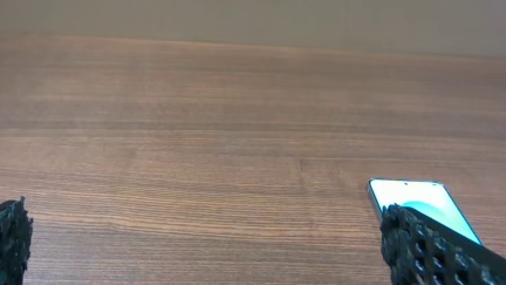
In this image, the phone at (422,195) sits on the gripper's right.
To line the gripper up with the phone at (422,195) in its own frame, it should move 187 millimeters right and 161 millimeters down.
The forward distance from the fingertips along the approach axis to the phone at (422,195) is 191 millimeters.
